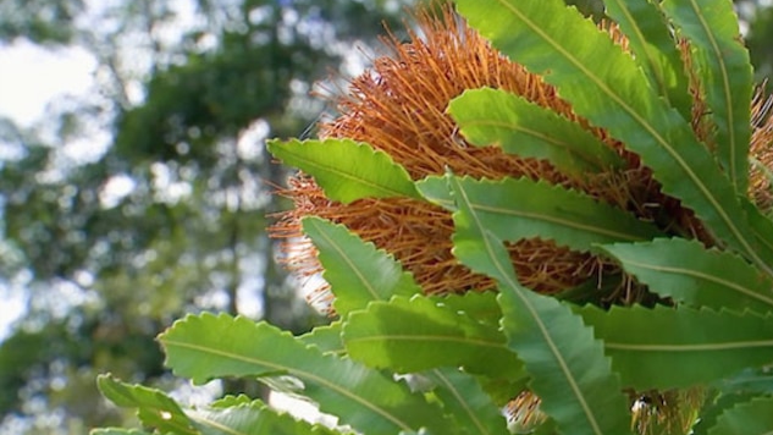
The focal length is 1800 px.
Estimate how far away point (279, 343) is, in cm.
46.5
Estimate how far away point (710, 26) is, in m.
0.497
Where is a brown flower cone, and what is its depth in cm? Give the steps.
Position in the image: (440, 146)
Endpoints: (319, 135), (769, 204)
Size in the image = sqrt((769 - 319)**2 + (204 - 135)**2) = 455 px
Real size ~ 13.2 cm
Depth = focal length * real size / size in the image = 1800 * 13.2 / 455 = 52.2 cm
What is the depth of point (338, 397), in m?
0.464
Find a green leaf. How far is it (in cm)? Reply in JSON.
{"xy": [586, 76], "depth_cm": 48.6}
